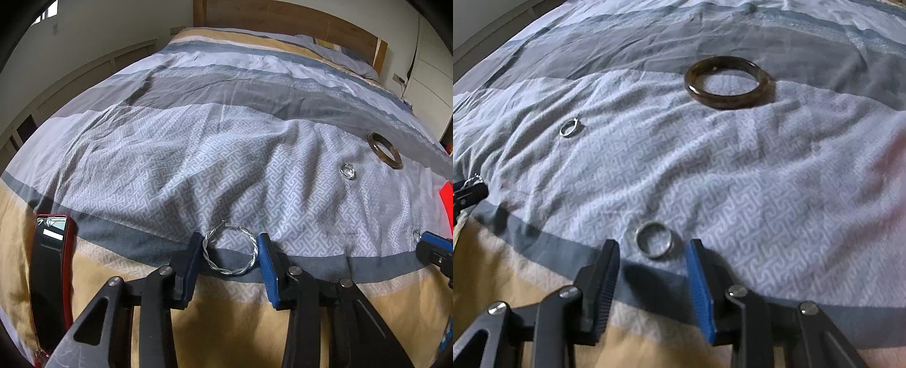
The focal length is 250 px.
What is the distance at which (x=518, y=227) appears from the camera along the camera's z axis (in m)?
0.147

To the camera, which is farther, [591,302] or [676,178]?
[676,178]

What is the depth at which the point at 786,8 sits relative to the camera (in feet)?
1.089

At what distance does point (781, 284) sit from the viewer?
0.106 metres

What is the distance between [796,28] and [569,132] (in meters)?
0.331

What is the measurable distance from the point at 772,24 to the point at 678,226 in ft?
1.066

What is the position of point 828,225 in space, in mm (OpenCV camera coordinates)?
(85, 23, 118)

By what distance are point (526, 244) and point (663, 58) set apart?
0.225 metres

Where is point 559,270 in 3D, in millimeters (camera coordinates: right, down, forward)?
(-70, 53, 126)

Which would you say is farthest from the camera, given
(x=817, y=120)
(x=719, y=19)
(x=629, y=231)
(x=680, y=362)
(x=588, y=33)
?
(x=588, y=33)

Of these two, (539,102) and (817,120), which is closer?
(817,120)

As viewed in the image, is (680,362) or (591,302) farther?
(680,362)

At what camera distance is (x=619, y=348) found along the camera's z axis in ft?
0.323

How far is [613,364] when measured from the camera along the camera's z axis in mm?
93

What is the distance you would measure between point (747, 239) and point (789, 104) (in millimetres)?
121

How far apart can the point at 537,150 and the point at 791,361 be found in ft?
0.740

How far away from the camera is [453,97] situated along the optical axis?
369mm

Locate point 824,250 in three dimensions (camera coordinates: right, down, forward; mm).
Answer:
(79, 36, 111)

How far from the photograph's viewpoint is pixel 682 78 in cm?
21.5

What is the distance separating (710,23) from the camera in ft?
0.966

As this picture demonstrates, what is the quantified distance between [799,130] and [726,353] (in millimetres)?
150

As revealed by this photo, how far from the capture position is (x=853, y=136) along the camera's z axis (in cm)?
15.1

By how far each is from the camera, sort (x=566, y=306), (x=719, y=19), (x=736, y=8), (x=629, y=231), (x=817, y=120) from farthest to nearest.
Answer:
(x=736, y=8), (x=719, y=19), (x=817, y=120), (x=629, y=231), (x=566, y=306)
